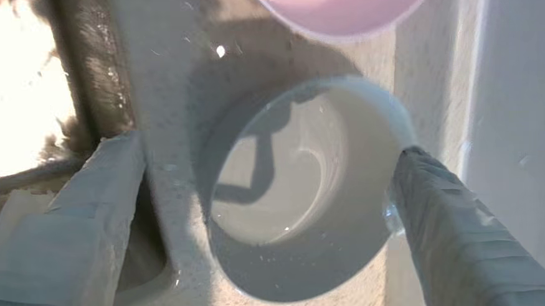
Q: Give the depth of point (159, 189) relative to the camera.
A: About 221 mm.
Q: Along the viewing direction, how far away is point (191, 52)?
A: 210 mm.
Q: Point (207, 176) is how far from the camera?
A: The camera is 216 mm from point (207, 176).
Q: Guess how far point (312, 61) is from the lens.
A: It's 242 mm away.
